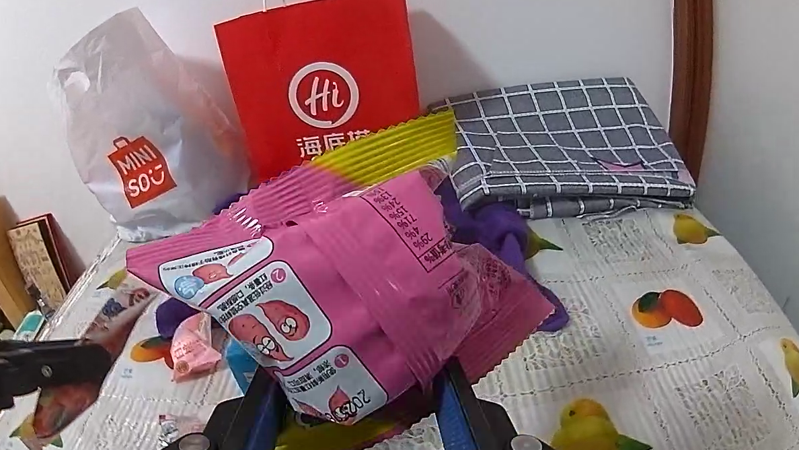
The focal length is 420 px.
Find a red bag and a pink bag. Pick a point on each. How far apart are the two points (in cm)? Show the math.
Red bag: pixel (319, 73), depth ≈ 44.5 cm
Pink bag: pixel (346, 290), depth ≈ 9.0 cm
Gap across the image ≈ 22.8 cm
Depth gap = 44.5 - 9.0 = 35.5 cm
Total distance = √(gap across the image² + depth gap²) = √(22.8² + 35.5²) = 42.2 cm
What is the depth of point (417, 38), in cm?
52.6
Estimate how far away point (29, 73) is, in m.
0.538
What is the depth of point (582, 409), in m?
0.258
